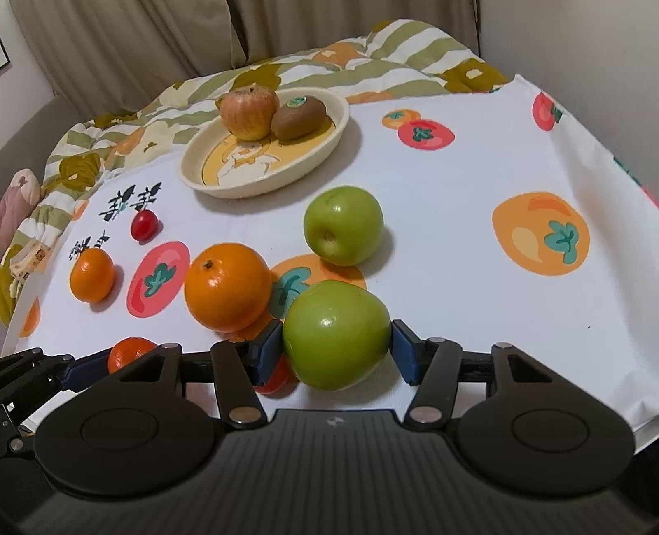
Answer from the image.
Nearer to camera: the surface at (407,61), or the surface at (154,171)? surface at (154,171)
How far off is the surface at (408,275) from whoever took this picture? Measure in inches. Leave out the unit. 8.0
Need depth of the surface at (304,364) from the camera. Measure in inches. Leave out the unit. 4.7
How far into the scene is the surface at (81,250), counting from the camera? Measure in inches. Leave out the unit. 12.6
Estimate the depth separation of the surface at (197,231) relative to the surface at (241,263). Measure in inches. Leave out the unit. 3.6
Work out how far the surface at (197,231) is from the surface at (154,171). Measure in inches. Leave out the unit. 7.8
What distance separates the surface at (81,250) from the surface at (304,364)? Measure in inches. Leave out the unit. 15.6
